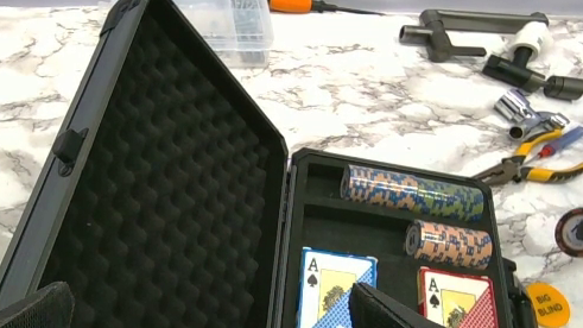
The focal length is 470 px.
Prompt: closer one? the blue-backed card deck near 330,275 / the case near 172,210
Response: The closer one is the case.

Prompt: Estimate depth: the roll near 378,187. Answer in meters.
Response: The depth is 0.446m.

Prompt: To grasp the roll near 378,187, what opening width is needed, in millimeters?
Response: roughly 33mm

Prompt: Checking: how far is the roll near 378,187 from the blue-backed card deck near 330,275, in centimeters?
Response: It comes to 10.7cm.

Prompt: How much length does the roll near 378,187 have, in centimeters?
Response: 13.8cm, roughly.

